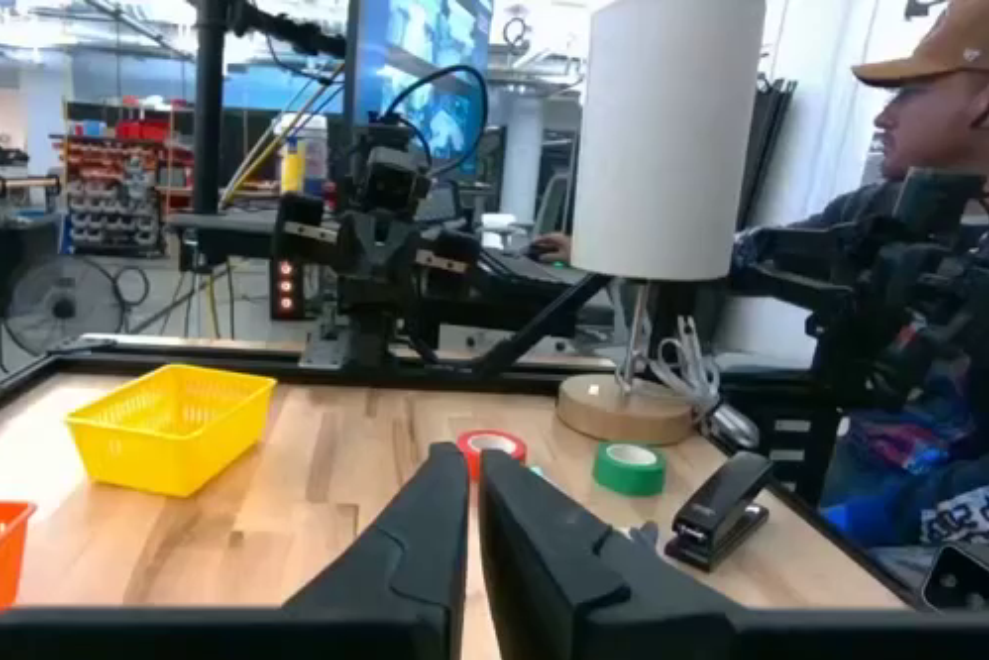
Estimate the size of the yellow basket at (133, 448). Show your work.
Real span ~ 16.1 cm
Edges: (90, 473), (275, 381)
Apparent span = sqrt((275 - 90)**2 + (473 - 381)**2) = 207 px
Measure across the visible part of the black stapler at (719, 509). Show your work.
Real span ~ 4.6 cm
Edges: (699, 489), (745, 535)
Apparent span = sqrt((745 - 699)**2 + (535 - 489)**2) = 65 px
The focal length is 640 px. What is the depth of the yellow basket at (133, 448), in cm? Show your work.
Depth = focal length * real span / apparent span = 640 * 16.1 / 207 = 49.8 cm
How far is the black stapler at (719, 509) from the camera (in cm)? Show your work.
Depth = focal length * real span / apparent span = 640 * 4.6 / 65 = 45.3 cm
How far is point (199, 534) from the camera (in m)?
0.436
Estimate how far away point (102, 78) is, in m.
3.721
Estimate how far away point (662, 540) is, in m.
0.456
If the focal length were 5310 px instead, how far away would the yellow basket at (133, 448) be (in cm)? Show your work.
Depth = focal length * real span / apparent span = 5310 * 16.1 / 207 = 413.0 cm
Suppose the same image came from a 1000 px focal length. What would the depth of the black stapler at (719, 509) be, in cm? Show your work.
Depth = focal length * real span / apparent span = 1000 * 4.6 / 65 = 70.8 cm
